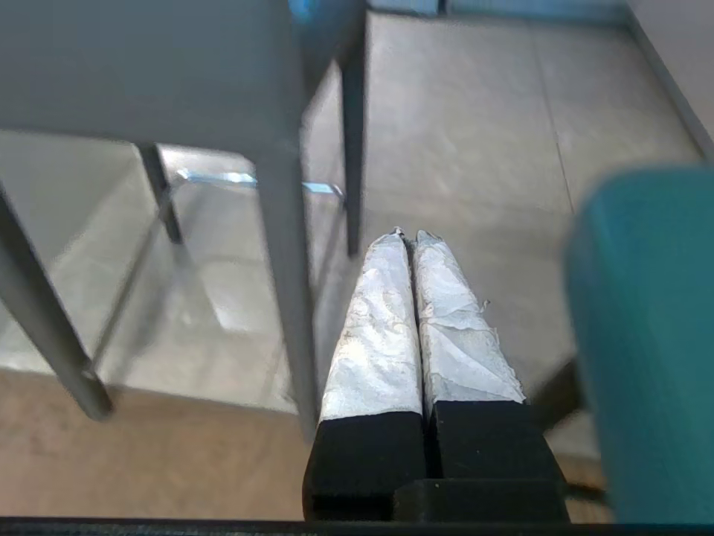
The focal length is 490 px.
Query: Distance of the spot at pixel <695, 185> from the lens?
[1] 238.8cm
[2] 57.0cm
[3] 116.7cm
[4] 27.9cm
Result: [4] 27.9cm
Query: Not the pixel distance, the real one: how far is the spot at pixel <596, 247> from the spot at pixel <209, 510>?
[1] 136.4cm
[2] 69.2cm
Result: [2] 69.2cm
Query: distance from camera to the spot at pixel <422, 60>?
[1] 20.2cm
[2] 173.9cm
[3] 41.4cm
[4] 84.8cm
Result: [2] 173.9cm
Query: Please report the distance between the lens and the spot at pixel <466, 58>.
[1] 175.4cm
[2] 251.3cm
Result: [1] 175.4cm
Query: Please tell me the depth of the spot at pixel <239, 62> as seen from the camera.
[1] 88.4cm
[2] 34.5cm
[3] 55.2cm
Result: [2] 34.5cm
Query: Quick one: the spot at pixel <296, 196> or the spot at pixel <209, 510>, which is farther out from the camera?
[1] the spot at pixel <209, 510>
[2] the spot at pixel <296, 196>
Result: [1] the spot at pixel <209, 510>
